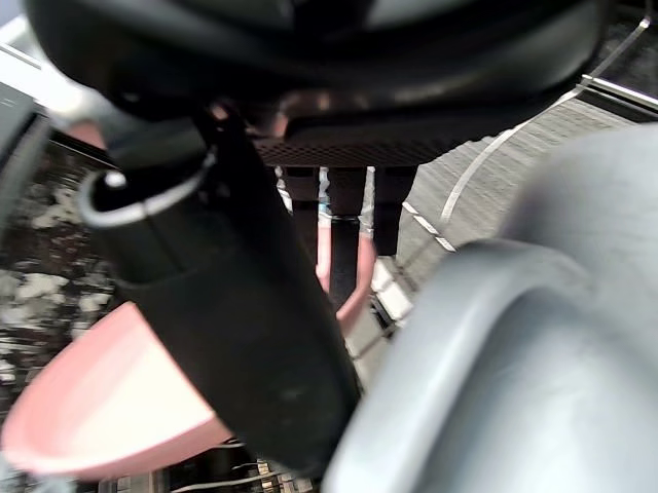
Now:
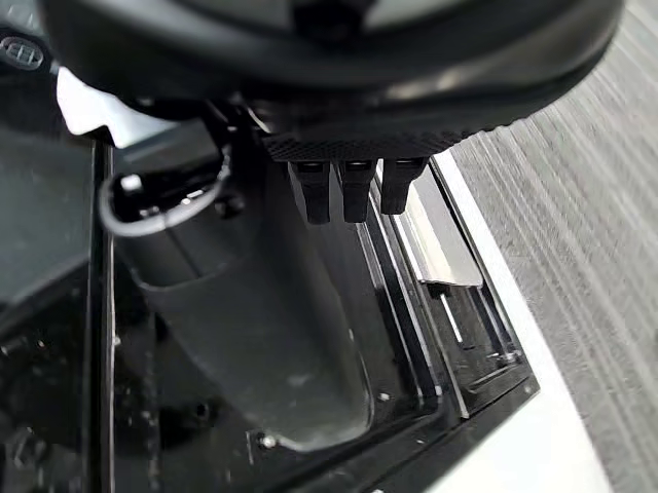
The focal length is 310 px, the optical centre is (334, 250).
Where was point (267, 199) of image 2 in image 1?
on the gripper
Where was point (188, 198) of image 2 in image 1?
moved
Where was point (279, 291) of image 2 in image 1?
on the gripper
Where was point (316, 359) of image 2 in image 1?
on the gripper
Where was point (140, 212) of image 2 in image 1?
on the gripper
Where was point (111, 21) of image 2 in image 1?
on the gripper
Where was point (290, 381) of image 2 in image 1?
on the gripper
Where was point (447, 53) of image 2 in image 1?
on the gripper
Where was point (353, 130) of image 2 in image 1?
on the gripper
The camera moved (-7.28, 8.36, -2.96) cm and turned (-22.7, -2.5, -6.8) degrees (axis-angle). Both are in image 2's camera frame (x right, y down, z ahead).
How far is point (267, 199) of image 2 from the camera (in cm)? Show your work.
In image 1: it moves with the camera, so can't triangulate
Depth by eye: about 6.0 cm
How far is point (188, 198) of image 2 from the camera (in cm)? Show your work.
In image 1: it moved, so can't triangulate
Depth by eye: about 5.4 cm
